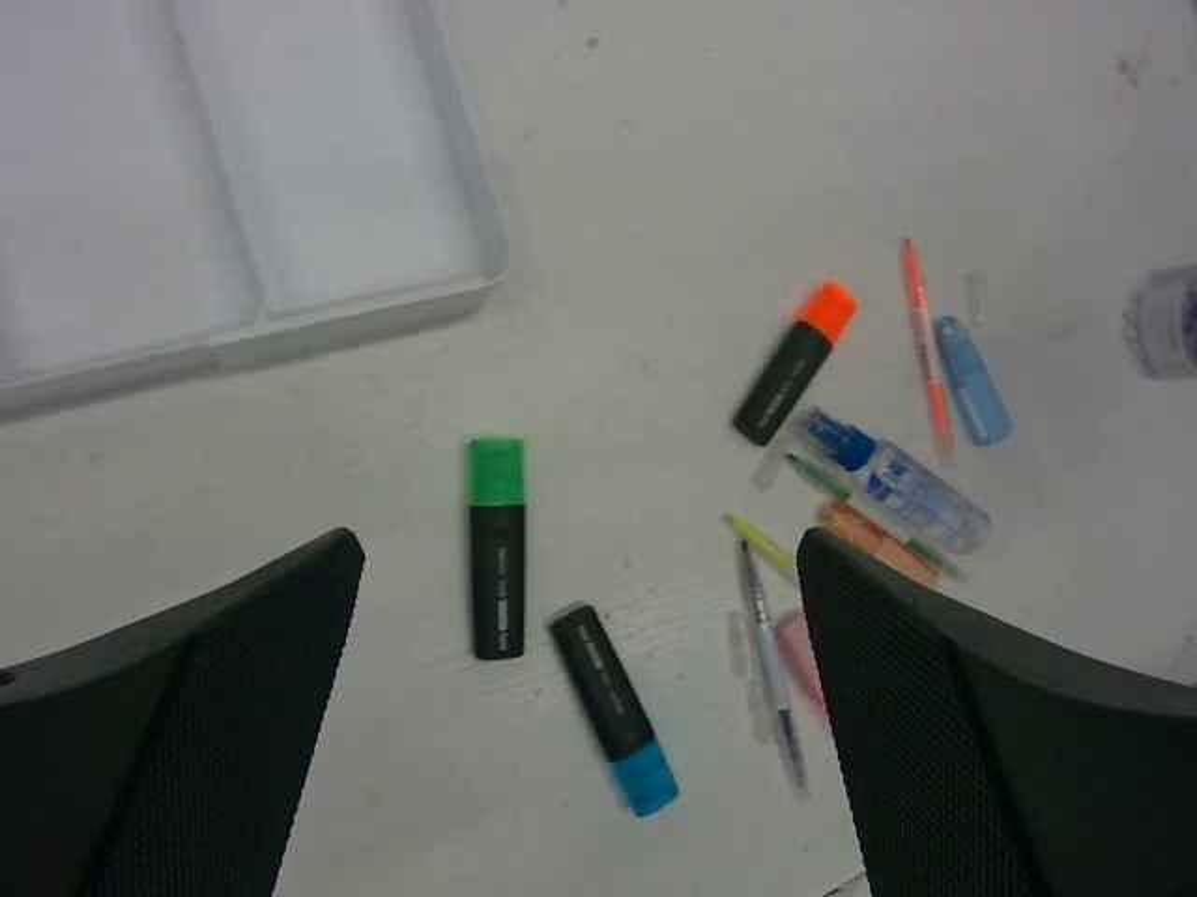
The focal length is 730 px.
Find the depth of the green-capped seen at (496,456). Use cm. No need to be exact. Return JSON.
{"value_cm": 35}
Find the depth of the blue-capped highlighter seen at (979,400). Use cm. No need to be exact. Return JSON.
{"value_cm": 45}
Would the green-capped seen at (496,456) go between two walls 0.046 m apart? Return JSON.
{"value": true}
